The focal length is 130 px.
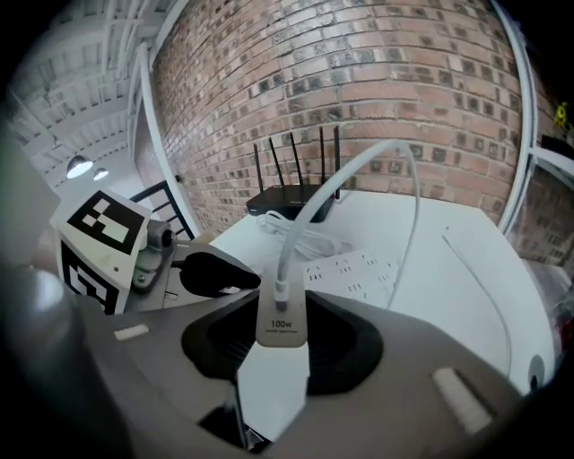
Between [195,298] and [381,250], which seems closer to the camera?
[195,298]

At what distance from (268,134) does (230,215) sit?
2.264ft

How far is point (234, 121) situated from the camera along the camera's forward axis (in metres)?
0.535

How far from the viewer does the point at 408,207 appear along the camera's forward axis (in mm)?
299

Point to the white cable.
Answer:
(416, 189)

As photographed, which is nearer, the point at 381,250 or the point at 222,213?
the point at 381,250

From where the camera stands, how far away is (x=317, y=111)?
0.365m

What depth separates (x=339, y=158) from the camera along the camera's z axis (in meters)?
0.319

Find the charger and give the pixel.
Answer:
(282, 316)

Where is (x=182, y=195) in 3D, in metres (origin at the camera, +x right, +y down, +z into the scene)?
(-1.166, -0.344, 1.283)

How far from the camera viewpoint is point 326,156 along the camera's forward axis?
44.0cm

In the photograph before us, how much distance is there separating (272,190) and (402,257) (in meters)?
0.416

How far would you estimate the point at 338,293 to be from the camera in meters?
0.144

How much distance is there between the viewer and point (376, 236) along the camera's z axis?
243mm

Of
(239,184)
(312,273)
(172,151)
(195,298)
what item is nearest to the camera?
(195,298)

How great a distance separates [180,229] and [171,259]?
1.663m

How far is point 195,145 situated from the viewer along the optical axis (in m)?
0.786

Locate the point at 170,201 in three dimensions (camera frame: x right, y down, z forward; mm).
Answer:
(-1241, -271, 1183)

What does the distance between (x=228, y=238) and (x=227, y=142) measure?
1.929ft
